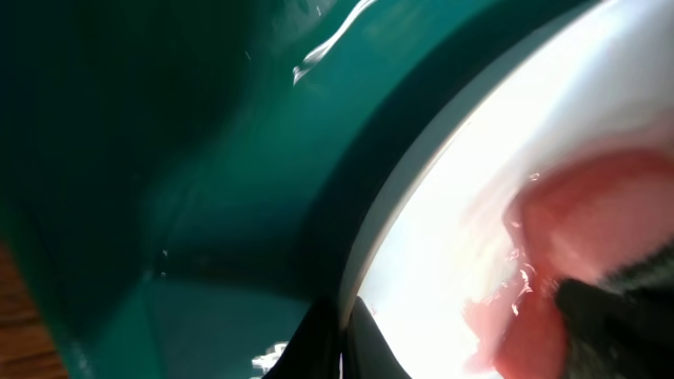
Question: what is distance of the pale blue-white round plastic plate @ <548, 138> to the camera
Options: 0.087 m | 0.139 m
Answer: 0.087 m

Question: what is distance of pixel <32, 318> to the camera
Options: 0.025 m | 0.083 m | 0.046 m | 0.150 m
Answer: 0.083 m

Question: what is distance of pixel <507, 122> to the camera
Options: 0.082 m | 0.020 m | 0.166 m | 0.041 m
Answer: 0.082 m

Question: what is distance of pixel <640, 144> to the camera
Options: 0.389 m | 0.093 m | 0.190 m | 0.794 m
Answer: 0.093 m

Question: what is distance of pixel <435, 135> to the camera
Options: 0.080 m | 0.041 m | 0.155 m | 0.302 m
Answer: 0.080 m

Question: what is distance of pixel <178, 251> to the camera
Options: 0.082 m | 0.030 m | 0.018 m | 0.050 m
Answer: 0.082 m

